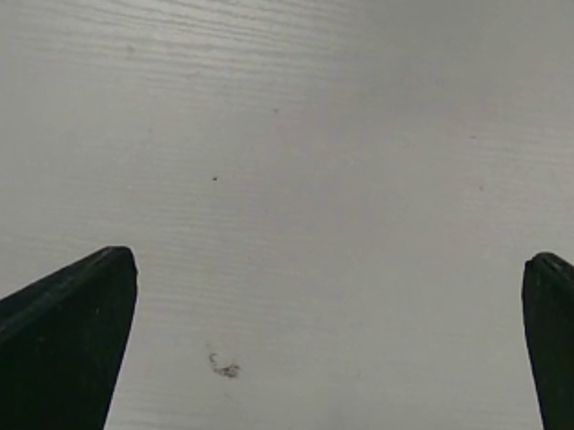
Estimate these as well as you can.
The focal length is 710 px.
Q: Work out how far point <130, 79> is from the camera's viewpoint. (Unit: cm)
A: 35.0 centimeters
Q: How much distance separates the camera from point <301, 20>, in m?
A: 0.354 meters
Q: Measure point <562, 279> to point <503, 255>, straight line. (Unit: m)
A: 0.251 meters
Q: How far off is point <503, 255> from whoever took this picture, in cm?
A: 36.3 centimeters
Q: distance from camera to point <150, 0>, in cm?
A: 35.0 centimeters
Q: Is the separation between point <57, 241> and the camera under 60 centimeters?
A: yes
